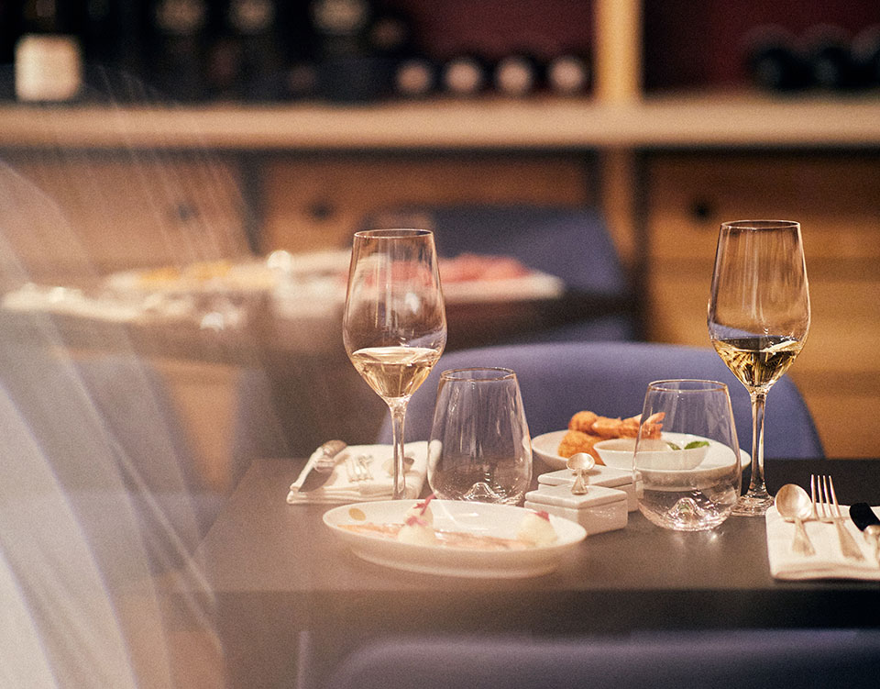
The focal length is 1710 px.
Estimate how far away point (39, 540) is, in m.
1.815
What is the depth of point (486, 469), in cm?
127.6
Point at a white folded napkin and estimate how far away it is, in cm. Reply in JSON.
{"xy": [364, 487], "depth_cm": 134.9}
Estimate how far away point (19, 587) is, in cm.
173.5
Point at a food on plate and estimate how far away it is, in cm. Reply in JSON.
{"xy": [442, 537], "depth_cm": 119.8}
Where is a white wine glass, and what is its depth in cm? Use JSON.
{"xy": [757, 322], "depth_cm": 133.0}
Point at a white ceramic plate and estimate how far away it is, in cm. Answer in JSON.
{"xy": [454, 555], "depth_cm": 114.9}
